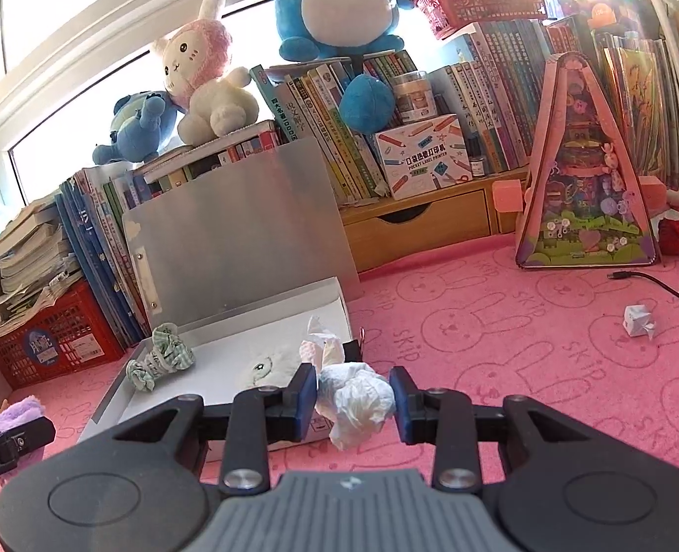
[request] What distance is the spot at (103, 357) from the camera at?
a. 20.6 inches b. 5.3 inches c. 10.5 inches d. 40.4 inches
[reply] a
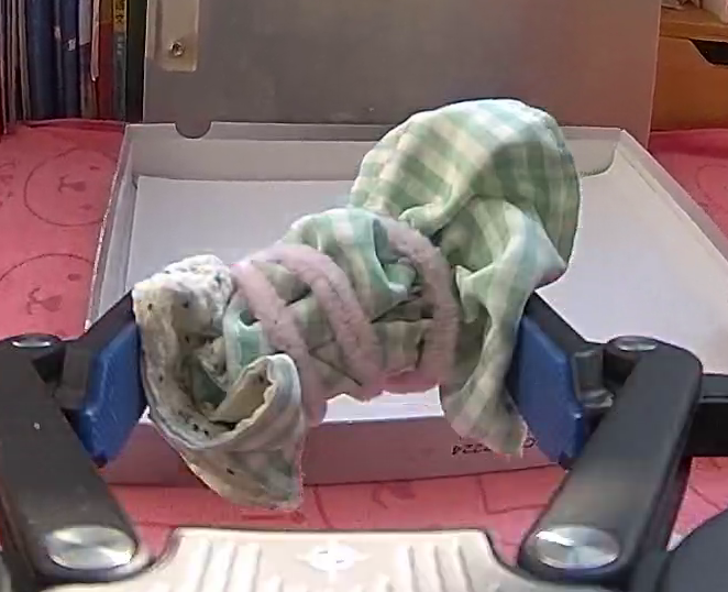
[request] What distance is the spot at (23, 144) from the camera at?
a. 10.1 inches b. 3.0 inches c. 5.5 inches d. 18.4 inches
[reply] d
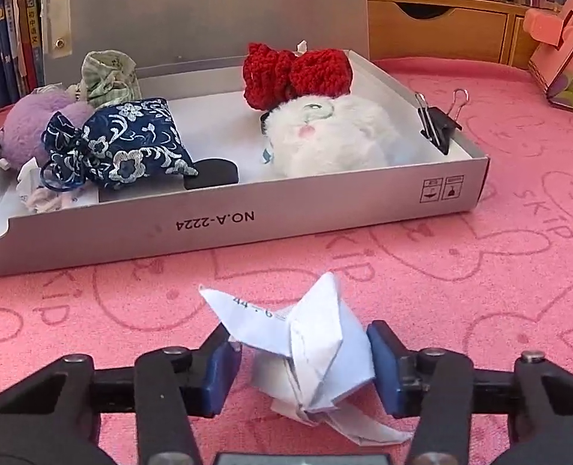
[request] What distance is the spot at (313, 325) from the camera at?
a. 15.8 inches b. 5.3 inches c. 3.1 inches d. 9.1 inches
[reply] b
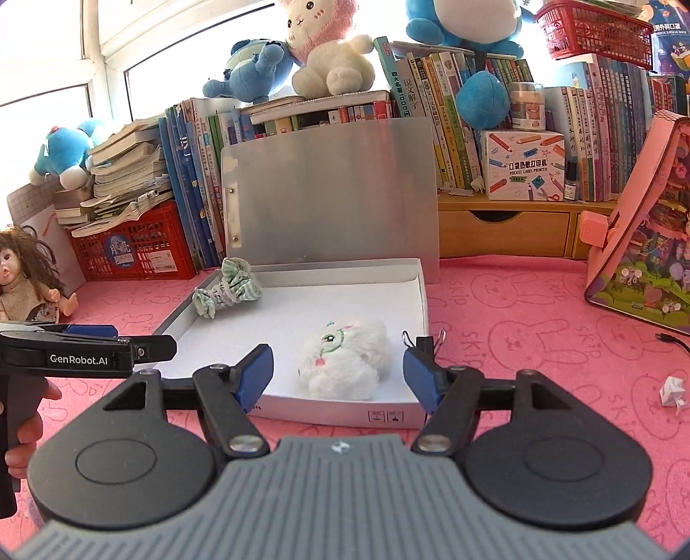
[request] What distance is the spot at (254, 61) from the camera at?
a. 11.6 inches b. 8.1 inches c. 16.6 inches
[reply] c
